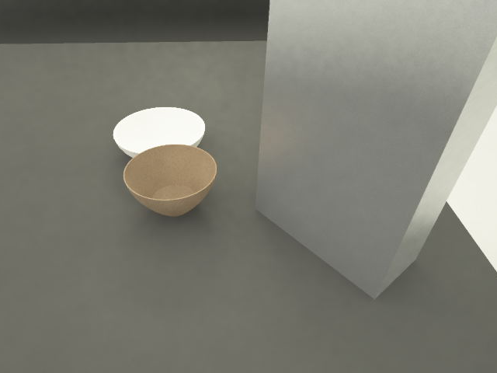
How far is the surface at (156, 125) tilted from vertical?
46°
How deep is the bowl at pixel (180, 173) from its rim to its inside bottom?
1.5 inches
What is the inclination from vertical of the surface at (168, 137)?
87°
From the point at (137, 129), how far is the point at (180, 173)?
4.5 inches
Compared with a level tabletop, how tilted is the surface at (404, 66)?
90°
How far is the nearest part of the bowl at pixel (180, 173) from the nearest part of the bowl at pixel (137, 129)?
0.4 inches
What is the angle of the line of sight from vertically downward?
50°
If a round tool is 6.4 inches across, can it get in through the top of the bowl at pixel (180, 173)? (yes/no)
No
